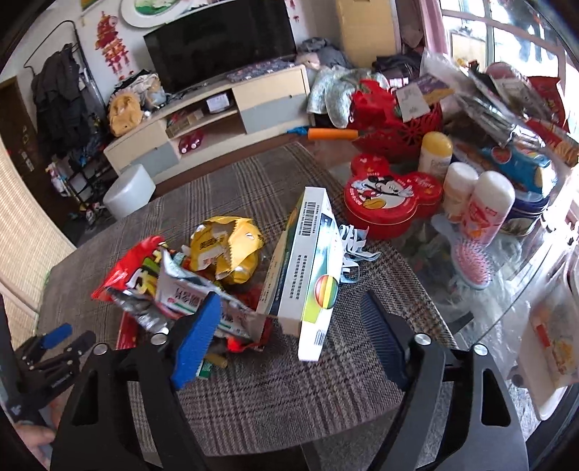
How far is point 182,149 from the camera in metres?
1.388

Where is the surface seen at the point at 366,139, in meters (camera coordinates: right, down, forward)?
(0.129, -0.164, 0.329)

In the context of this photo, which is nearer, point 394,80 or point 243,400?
point 243,400

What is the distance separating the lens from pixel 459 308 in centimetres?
29.0

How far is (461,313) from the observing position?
11.44 inches

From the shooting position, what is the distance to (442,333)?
0.186m

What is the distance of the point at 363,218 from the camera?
270mm

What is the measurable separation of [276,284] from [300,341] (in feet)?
0.189

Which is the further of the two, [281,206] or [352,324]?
[281,206]

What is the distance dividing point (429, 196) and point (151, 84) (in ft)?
5.912

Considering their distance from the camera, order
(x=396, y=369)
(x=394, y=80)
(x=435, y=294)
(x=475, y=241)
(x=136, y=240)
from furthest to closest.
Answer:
(x=394, y=80) → (x=136, y=240) → (x=435, y=294) → (x=475, y=241) → (x=396, y=369)

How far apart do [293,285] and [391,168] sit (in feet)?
0.877

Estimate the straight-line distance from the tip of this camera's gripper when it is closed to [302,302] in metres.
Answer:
0.054

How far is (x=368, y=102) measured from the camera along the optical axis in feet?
1.134

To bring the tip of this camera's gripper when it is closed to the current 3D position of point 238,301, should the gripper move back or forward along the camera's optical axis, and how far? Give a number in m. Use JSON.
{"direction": "forward", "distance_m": 0.068}

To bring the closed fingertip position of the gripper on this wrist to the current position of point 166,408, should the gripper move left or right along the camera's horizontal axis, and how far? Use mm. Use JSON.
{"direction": "left", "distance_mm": 34}

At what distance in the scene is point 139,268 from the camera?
0.224 meters

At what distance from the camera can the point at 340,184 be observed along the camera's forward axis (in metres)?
0.365

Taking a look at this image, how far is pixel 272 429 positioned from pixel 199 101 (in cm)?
168.4

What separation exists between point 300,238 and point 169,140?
146.1cm

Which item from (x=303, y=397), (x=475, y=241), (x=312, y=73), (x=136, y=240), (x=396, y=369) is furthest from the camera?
(x=312, y=73)

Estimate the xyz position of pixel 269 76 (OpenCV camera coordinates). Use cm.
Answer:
(-12.1, -99.6, 110.9)

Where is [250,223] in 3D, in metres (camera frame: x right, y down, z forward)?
(-0.039, -0.016, 0.225)

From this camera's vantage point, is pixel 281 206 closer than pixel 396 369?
No

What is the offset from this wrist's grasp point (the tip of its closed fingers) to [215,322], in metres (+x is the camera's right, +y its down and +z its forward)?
(-0.037, 0.005, -0.029)

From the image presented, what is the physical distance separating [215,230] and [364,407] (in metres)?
0.244

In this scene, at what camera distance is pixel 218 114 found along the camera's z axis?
1267 mm
